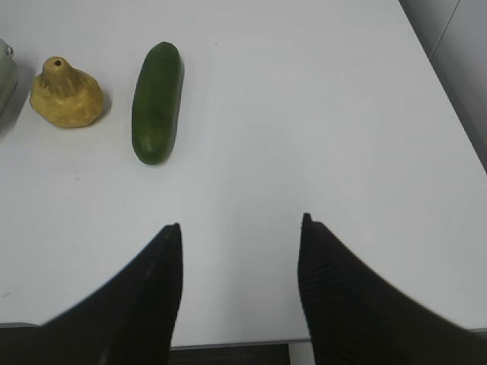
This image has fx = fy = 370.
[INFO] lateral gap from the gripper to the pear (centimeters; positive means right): -17.7
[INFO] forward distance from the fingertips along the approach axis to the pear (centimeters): 29.2
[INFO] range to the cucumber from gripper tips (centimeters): 31.9
